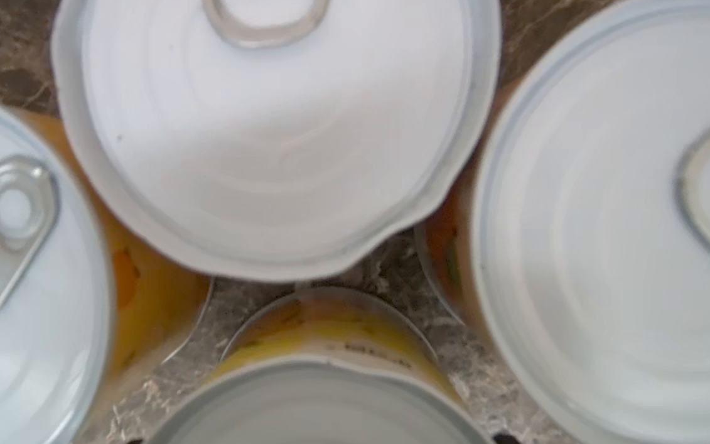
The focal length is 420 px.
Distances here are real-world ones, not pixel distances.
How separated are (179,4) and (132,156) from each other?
0.026 m

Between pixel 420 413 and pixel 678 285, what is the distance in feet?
0.154

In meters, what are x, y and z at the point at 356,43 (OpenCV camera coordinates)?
(0.000, -0.028, 0.071)

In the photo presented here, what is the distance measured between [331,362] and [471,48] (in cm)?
5.3

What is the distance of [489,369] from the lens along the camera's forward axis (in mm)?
136

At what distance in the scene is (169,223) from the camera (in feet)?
0.235

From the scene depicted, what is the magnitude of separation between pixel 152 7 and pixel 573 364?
0.091 metres

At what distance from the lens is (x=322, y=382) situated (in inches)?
2.68

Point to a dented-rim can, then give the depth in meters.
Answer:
[273,63], 0.071 meters

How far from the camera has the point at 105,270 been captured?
0.072m

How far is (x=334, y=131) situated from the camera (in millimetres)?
72

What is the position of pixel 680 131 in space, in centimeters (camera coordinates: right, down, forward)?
(5.3, -1.4, 7.3)

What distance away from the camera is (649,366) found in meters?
0.074

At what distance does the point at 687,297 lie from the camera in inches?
2.92

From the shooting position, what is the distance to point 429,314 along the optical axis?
0.442ft
